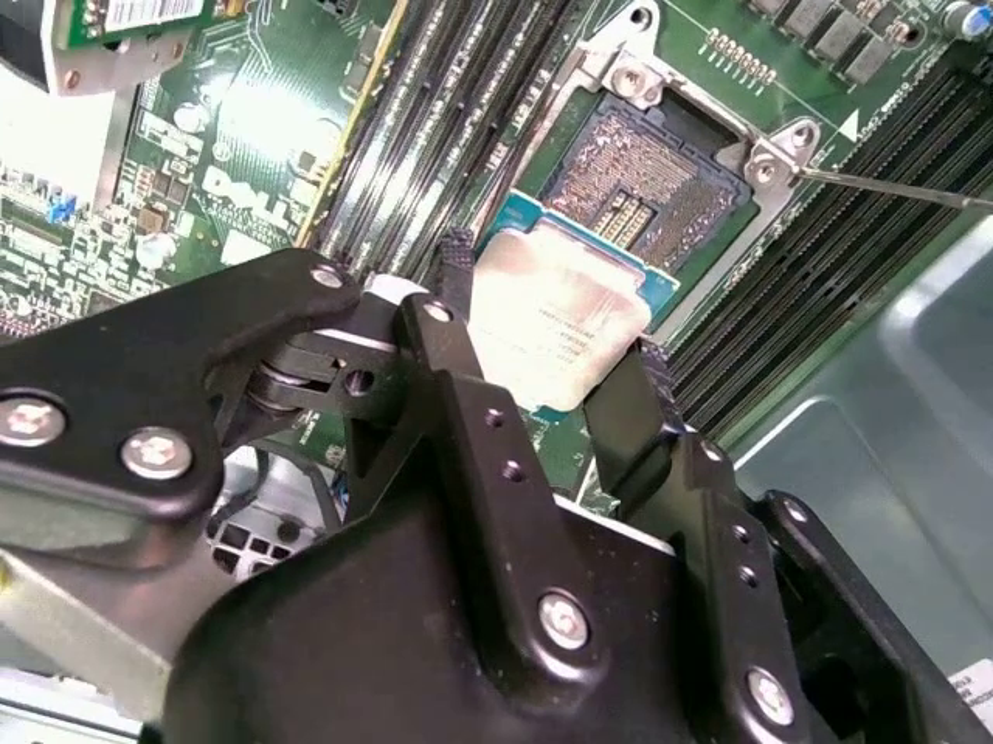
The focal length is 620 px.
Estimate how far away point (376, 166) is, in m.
0.174
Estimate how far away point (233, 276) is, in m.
0.094
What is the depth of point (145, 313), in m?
0.078
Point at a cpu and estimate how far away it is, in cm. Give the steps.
Position in the image: (559, 320)
Opposite edges: (473, 271), (621, 355)
Apparent size = sqrt((621 - 473)^2 + (355 - 271)^2) = 170 px
Actual size: about 4.1 cm
Depth = focal length * actual size / apparent size = 620 * 4.1 / 170 = 15.0 cm
